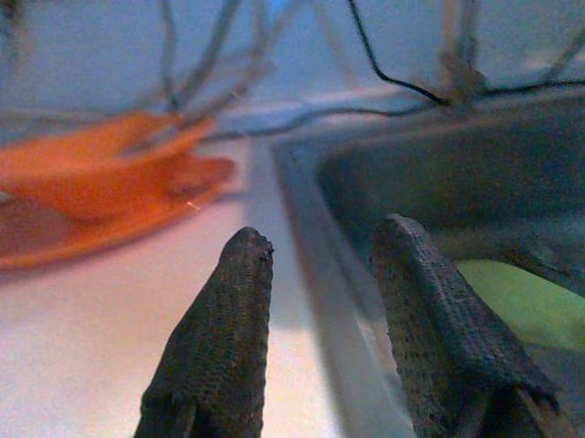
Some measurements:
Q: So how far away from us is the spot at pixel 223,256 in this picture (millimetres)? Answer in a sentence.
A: The estimated depth of the spot at pixel 223,256 from the camera is 88mm.
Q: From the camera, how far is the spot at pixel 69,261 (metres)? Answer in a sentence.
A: The camera is separated from the spot at pixel 69,261 by 0.267m.
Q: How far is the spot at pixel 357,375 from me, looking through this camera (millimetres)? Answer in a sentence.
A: The distance between the lens and the spot at pixel 357,375 is 150mm.
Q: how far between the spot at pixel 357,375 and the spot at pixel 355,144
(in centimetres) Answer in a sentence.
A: The distance from the spot at pixel 357,375 to the spot at pixel 355,144 is 33.0cm.
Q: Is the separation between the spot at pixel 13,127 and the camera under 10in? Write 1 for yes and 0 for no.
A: 0
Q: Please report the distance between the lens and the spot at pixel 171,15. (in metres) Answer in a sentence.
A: The camera sees the spot at pixel 171,15 at a depth of 0.422m.
